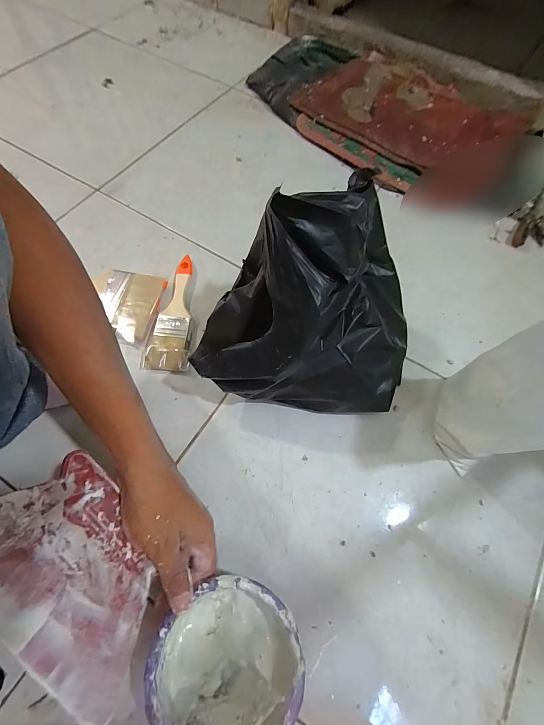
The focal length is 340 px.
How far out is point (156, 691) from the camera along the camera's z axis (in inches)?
10.80

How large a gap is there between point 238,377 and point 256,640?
0.248 m

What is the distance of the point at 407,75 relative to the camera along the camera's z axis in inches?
28.16

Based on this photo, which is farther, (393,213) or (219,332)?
(393,213)

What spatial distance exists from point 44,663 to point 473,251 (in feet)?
2.280

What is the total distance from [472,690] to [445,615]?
0.199 feet

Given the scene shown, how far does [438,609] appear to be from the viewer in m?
0.348

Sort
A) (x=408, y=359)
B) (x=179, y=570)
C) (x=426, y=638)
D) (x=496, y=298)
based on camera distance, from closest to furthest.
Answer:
(x=179, y=570)
(x=426, y=638)
(x=408, y=359)
(x=496, y=298)

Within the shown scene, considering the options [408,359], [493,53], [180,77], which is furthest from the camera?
[493,53]

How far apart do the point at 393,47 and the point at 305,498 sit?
3.053 feet

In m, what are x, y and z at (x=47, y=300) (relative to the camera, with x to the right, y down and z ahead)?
(-0.172, -0.048, 0.258)

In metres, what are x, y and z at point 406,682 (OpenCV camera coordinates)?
(0.129, 0.308, 0.324)

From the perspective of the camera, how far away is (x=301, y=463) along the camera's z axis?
0.402 meters

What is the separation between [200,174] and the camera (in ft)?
1.982

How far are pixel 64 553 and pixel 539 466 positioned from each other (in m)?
0.508

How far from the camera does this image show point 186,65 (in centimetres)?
72.6

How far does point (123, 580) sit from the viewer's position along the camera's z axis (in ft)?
0.894

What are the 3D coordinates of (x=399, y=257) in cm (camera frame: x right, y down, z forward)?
(19.8, -16.4, 52.5)

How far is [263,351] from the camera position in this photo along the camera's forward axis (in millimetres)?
338

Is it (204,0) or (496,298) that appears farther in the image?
(204,0)

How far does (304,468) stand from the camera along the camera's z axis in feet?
1.312

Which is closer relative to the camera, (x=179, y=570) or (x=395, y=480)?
(x=179, y=570)

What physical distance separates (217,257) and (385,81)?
0.554 meters
